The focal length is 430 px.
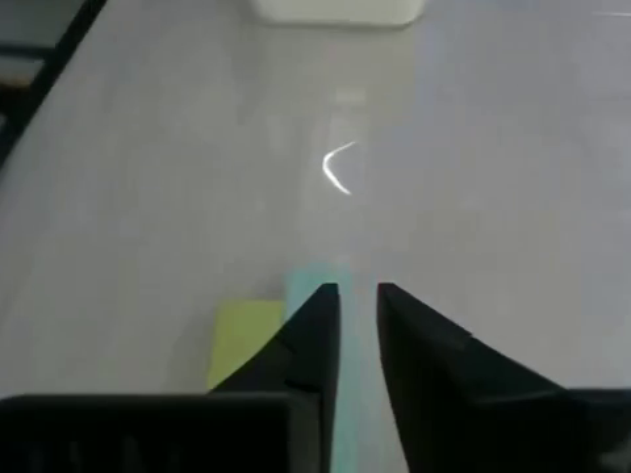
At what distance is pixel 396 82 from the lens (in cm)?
27.4

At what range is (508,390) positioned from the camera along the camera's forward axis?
0.057 m

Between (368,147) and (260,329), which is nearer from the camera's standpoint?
(260,329)

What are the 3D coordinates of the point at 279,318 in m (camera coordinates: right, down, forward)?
(-0.016, 0.036, 0.190)

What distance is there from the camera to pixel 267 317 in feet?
0.625

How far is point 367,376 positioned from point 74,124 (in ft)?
0.765

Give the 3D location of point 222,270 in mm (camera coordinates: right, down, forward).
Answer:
(-47, 17, 219)

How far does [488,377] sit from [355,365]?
13.9cm

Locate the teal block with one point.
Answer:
(305,292)

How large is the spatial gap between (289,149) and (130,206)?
0.095 meters

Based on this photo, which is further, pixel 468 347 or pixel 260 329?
pixel 260 329

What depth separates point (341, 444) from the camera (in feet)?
0.553

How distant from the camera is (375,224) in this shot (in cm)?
22.7

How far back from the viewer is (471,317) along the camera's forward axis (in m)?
0.202

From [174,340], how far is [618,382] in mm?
202

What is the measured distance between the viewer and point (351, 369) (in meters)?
0.193

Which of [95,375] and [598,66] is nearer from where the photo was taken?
[95,375]

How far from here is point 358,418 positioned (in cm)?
18.2
